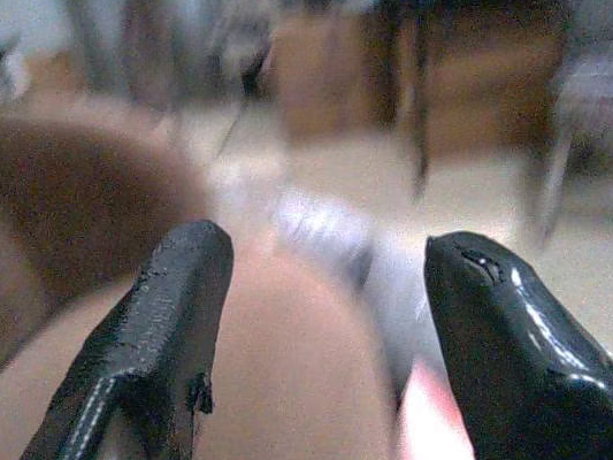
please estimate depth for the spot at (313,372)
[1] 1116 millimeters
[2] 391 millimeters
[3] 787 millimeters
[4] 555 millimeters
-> 4
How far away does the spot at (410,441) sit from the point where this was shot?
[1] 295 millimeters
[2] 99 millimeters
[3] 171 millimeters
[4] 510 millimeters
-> 4
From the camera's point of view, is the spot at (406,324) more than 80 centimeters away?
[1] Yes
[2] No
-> 2
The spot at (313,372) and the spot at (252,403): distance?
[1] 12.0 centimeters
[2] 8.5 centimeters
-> 2
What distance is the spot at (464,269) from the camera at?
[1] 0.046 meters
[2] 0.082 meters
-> 2
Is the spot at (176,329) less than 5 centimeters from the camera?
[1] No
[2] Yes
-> 1
